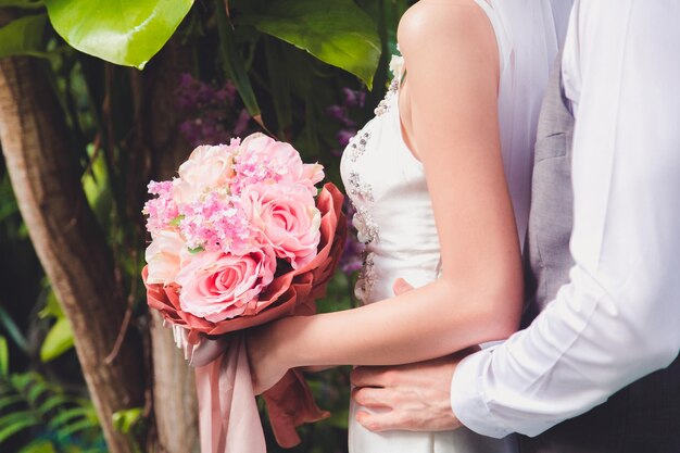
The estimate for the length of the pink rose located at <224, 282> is 0.4 feet.
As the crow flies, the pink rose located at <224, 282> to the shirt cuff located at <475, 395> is 1.1 feet.
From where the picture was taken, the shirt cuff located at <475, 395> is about 4.4 feet away.
